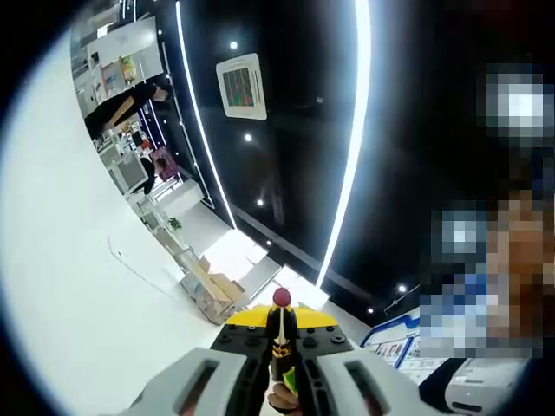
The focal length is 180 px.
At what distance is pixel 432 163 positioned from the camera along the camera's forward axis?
1411 mm

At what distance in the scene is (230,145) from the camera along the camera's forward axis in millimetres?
3434

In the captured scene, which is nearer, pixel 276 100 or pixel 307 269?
pixel 276 100

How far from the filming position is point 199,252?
17.586 feet

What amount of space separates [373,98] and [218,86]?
254.6cm

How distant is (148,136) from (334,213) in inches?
301.93

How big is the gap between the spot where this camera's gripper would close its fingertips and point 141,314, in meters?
0.251

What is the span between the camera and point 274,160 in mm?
2983

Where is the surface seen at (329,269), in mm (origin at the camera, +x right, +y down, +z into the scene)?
(1138, 1121, 3971)

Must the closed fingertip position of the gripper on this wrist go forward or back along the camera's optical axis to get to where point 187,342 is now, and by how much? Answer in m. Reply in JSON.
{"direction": "forward", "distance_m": 0.141}

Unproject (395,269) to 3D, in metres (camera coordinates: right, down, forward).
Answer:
(2.034, 0.884, 2.691)

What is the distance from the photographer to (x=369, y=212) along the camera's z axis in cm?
244.3

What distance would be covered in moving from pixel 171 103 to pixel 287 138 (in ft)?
13.073

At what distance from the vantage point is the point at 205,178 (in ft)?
17.155

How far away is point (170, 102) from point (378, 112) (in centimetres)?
519.3

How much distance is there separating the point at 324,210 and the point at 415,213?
148.9 cm

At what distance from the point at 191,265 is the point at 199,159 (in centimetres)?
490.9

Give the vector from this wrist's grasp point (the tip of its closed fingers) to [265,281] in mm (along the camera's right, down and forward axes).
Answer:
(-412, 1712, 4931)

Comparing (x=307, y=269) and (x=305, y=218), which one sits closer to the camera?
(x=305, y=218)

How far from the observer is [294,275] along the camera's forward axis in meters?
5.263

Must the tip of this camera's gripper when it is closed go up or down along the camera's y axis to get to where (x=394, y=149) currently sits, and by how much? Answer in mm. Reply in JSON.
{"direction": "up", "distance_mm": 848}

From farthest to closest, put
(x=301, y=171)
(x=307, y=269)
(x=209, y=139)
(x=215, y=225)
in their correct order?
(x=215, y=225) → (x=307, y=269) → (x=209, y=139) → (x=301, y=171)

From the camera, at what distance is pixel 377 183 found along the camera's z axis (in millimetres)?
2080

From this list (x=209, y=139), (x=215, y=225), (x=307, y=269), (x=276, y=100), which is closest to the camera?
(x=276, y=100)

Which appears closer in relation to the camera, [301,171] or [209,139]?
[301,171]

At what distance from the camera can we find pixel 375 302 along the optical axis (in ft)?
11.629

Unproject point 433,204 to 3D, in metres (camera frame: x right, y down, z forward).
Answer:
(1.876, -0.186, 1.653)
